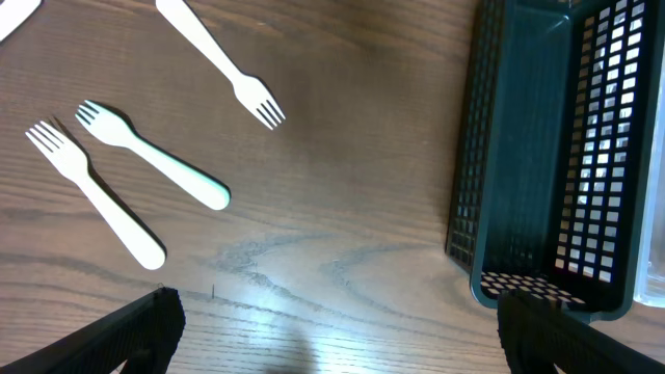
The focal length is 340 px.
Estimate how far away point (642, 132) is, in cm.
25.6
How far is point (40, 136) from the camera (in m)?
0.300
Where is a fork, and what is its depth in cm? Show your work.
Pixel: (54, 144)
Endpoints: (37, 124), (162, 264)
Span in the image = sqrt((162 - 37)^2 + (264 - 124)^2) = 188 px
Real span: about 16.8 cm
Depth = focal length * real span / span in the image = 340 * 16.8 / 188 = 30.4 cm
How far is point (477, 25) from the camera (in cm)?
32.7
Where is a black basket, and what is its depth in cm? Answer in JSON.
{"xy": [566, 61], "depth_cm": 33.9}
